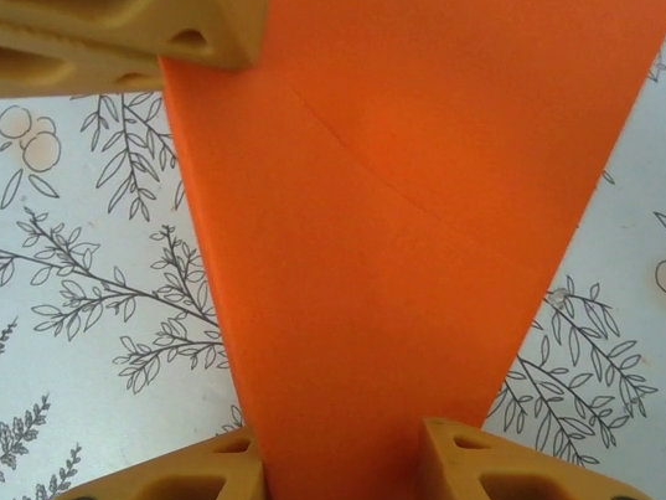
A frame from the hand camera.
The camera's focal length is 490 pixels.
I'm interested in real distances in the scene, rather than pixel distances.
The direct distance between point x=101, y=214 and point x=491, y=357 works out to 9.0 cm.
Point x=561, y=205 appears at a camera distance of 10.2 cm.
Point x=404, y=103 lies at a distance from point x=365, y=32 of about 1.7 cm.
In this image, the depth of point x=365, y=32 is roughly 10.1 cm.
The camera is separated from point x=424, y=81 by 10.1 cm.
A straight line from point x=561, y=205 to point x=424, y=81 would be 3.9 cm long.
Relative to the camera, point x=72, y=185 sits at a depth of 11.3 cm.
